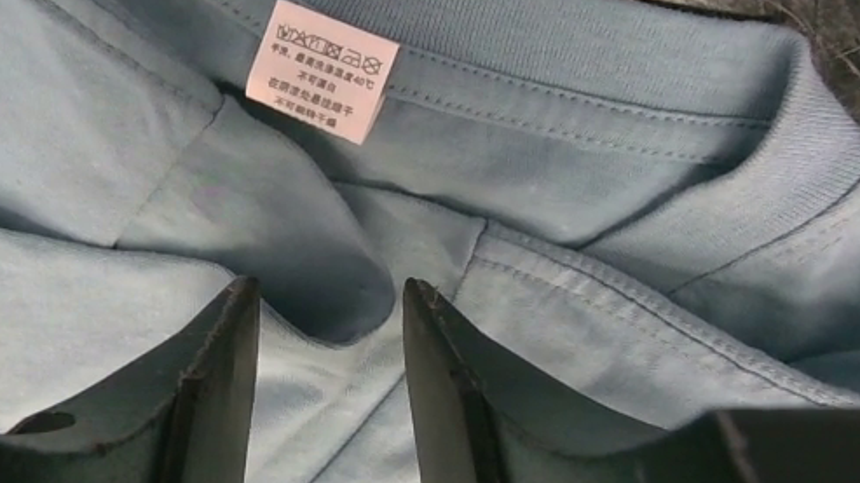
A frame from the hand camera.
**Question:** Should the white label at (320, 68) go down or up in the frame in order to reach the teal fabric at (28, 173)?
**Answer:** down

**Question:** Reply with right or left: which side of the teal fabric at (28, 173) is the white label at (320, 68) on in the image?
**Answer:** right

